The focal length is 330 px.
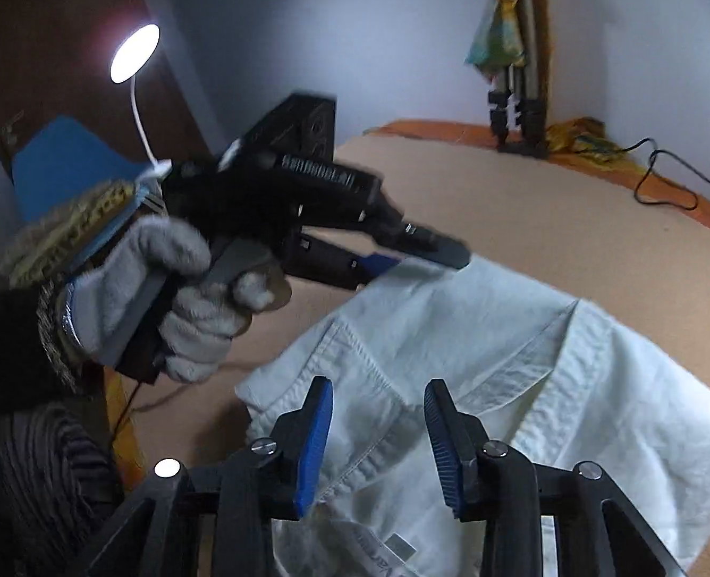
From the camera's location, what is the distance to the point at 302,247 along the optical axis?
8.36 inches

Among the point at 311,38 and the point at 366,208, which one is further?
the point at 311,38

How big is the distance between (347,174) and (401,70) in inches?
19.83

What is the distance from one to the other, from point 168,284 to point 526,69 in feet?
1.384

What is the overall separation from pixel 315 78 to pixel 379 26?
0.861 feet

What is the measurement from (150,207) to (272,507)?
0.747 metres

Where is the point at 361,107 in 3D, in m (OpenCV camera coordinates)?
(0.009, -0.395, 0.640)

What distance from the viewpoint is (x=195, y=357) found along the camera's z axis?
0.169 meters

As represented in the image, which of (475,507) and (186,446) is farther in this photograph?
(186,446)

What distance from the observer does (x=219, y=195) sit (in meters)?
0.151

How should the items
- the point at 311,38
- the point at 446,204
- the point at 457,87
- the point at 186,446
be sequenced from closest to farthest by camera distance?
the point at 186,446, the point at 446,204, the point at 457,87, the point at 311,38

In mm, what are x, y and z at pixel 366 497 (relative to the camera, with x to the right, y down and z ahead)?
(4, 97, 130)

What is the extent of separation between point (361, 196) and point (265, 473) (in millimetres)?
113

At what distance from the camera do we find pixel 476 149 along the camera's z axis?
39.1 centimetres

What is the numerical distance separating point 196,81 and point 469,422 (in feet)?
5.269

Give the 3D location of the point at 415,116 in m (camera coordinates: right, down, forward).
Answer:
(0.110, -0.327, 0.553)

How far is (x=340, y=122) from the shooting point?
0.728m

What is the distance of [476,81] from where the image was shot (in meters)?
0.406

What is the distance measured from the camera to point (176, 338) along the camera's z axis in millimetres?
157

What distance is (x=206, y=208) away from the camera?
6.05 inches

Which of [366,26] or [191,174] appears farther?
[366,26]

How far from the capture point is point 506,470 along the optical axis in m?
0.061

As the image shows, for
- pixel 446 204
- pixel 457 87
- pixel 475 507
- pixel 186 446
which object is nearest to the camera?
pixel 475 507
